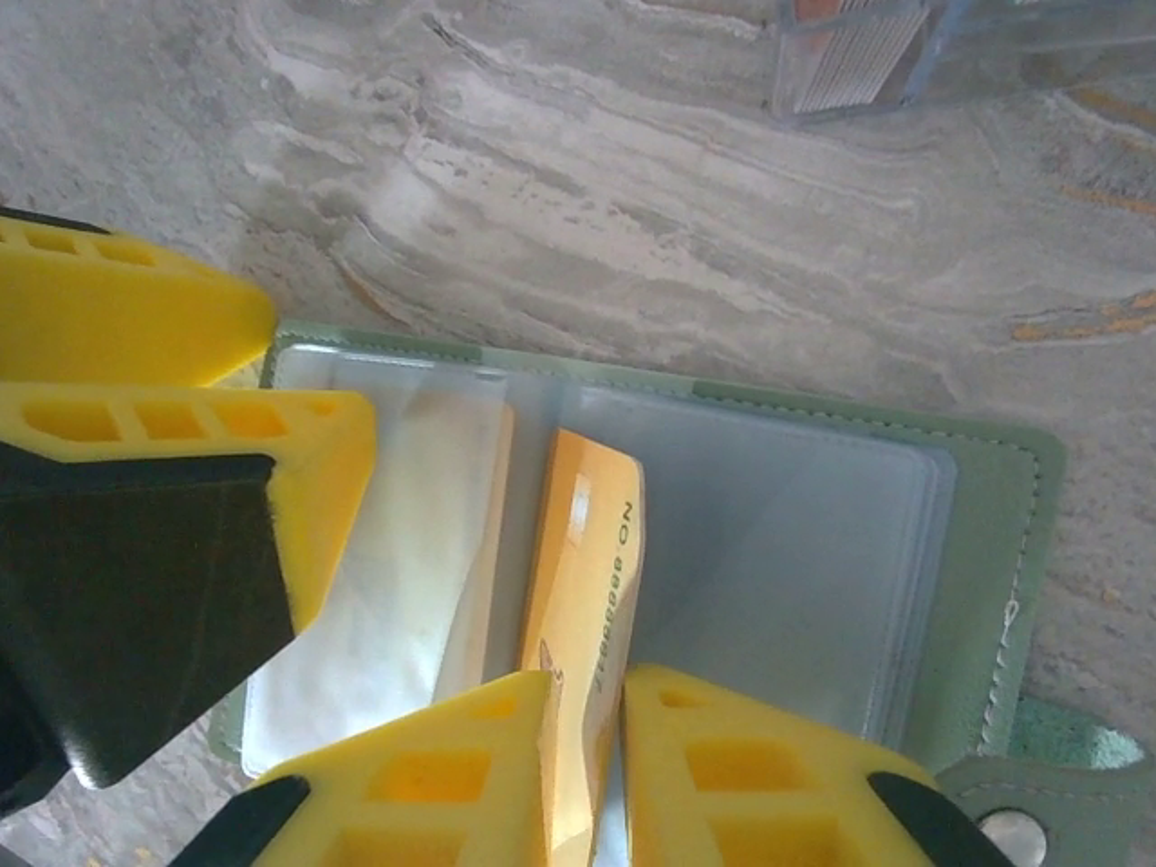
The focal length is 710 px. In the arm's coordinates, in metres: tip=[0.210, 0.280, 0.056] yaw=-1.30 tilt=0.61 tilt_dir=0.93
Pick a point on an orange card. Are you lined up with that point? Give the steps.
Orange card: pixel (584, 542)
Spot straight below the gripper: (599, 691)
Error right in the picture ~ -0.008 m
Error up in the picture ~ 0.019 m
Picture right, in the arm's axes = (cos(yaw), sin(yaw)) = (cos(-1.30), sin(-1.30)) = (0.267, -0.964)
Picture up, in the arm's axes = (-sin(yaw), cos(yaw)) = (0.964, 0.267)
Move = error right * picture right + error up * picture up = -0.008 * (0.267, -0.964) + 0.019 * (0.964, 0.267) = (0.016, 0.013) m
Target = tip + move = (0.210, 0.280) + (0.016, 0.013) = (0.226, 0.293) m
Length of the move = sqrt(0.016**2 + 0.013**2) = 0.021 m
Lined up (within 0.02 m)? 0.021 >= 0.02, so no
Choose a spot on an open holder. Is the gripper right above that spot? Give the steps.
Open holder: pixel (988, 542)
Spot straight below the gripper: (599, 691)
Error right in the picture ~ 0.052 m
Error up in the picture ~ 0.018 m
Picture right, in the arm's axes = (cos(yaw), sin(yaw)) = (cos(-1.30), sin(-1.30)) = (0.267, -0.964)
Picture up, in the arm's axes = (-sin(yaw), cos(yaw)) = (0.964, 0.267)
Move = error right * picture right + error up * picture up = 0.052 * (0.267, -0.964) + 0.018 * (0.964, 0.267) = (0.031, -0.045) m
Target = tip + move = (0.210, 0.280) + (0.031, -0.045) = (0.241, 0.235) m
Length of the move = sqrt(0.031**2 + (-0.045)**2) = 0.055 m
Lined up (within 0.02 m)? 0.055 >= 0.02, so no
